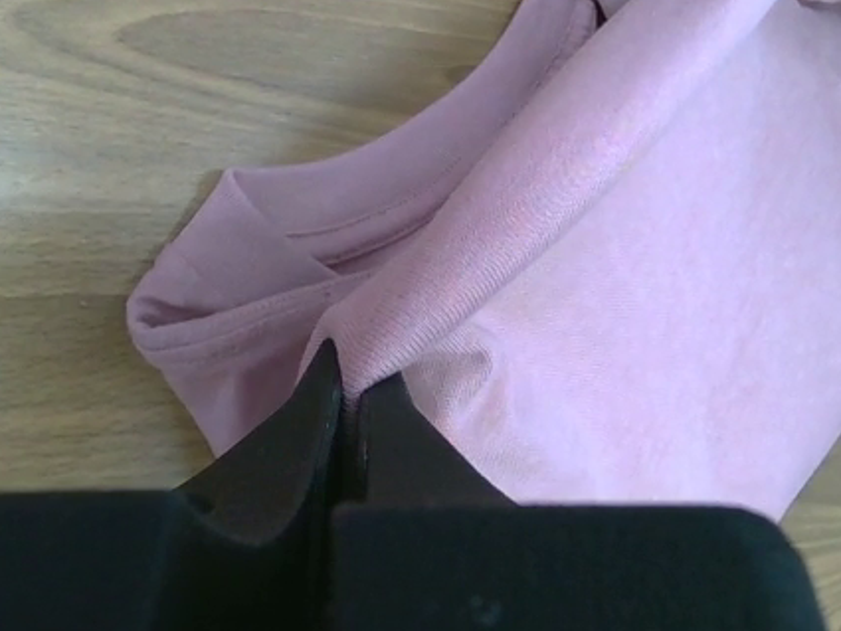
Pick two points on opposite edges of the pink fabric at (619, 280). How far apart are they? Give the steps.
Real span ≈ 17.1 cm
Opposite edges: (477, 69), (778, 515)
Span in pixels = sqrt((778 - 477)^2 + (515 - 69)^2) = 538 px
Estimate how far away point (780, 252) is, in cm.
24.5
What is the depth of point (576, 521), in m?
0.03
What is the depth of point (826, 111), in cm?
25.7
